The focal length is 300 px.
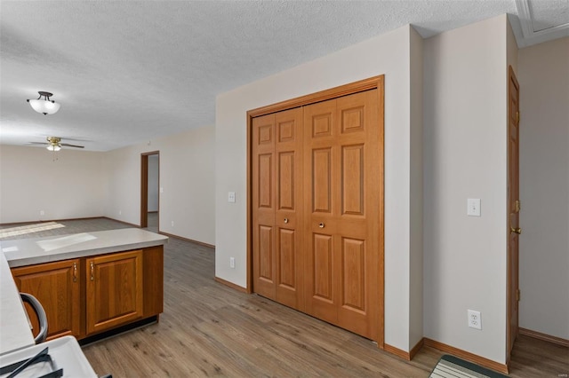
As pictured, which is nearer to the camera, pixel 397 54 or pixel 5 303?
pixel 5 303

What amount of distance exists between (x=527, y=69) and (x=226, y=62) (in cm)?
265

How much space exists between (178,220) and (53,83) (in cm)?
392

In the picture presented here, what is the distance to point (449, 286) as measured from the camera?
2.28m

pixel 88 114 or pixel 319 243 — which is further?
pixel 88 114

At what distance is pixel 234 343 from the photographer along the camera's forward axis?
2.38 meters

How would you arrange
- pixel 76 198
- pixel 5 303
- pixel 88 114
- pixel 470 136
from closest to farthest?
pixel 5 303, pixel 470 136, pixel 88 114, pixel 76 198

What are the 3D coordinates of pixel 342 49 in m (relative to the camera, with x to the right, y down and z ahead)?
(0.51, -1.22, 2.59)

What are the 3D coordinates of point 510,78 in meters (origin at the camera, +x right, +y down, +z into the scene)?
(1.63, -0.80, 2.14)

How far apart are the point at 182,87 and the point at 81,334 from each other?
2718mm

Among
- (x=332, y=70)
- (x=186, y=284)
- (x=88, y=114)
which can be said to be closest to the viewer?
(x=332, y=70)

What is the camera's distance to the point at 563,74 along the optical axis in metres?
2.35

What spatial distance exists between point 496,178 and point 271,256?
214cm

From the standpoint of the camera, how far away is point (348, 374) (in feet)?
6.51

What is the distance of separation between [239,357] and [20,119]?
19.1 feet

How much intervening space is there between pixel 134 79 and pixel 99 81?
0.43 m

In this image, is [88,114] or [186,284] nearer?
[186,284]

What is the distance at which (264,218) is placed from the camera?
10.8 ft

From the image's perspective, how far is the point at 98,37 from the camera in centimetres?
236

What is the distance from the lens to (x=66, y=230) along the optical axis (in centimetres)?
770

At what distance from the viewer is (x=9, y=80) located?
3.29m

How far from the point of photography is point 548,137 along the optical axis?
2.40 meters

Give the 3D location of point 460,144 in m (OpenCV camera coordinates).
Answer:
(1.32, -0.34, 2.23)
